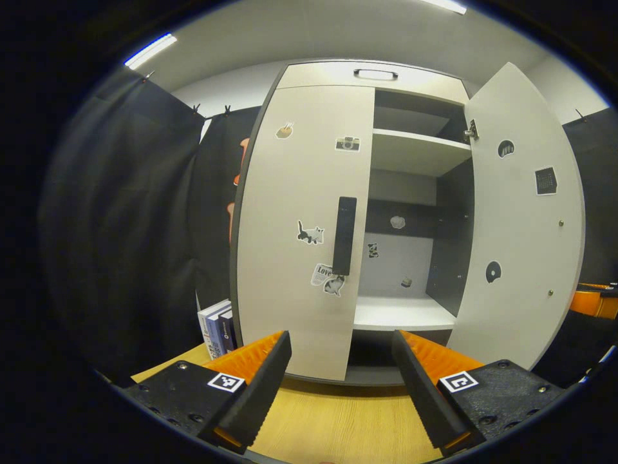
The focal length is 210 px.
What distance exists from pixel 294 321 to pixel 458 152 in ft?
1.860

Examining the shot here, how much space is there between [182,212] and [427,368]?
1.341m

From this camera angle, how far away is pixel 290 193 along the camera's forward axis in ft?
1.311

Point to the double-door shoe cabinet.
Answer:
[376,75]

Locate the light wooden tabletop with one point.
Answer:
(345, 425)

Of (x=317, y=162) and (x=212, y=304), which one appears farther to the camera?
(x=212, y=304)

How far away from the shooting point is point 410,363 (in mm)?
86

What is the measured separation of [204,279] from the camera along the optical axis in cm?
112.4

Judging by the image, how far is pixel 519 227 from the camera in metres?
0.189

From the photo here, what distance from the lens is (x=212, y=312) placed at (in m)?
0.523

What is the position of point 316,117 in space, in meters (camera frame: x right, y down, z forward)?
(0.005, -0.287, 0.393)

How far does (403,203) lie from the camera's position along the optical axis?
64.7cm

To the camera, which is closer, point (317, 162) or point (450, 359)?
point (450, 359)

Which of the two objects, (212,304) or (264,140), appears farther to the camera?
(212,304)

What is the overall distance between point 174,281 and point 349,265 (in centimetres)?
114.9

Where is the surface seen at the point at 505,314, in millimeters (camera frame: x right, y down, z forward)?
(299, 151, 185)

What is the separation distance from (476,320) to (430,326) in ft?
0.353

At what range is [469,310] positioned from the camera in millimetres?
291

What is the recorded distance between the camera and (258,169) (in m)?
0.419
